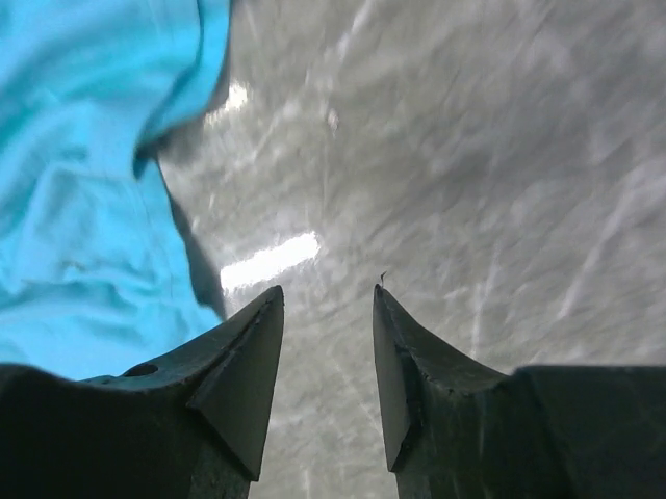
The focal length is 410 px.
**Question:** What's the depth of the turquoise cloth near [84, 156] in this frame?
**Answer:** Approx. 19.7 centimetres

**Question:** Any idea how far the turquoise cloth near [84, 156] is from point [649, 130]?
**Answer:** Approx. 26.4 centimetres

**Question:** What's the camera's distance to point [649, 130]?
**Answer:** Approx. 18.1 centimetres

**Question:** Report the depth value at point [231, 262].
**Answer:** Approx. 21.5 centimetres

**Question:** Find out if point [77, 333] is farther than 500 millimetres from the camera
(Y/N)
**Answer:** N

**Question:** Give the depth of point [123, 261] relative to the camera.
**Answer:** Approx. 21.7 centimetres

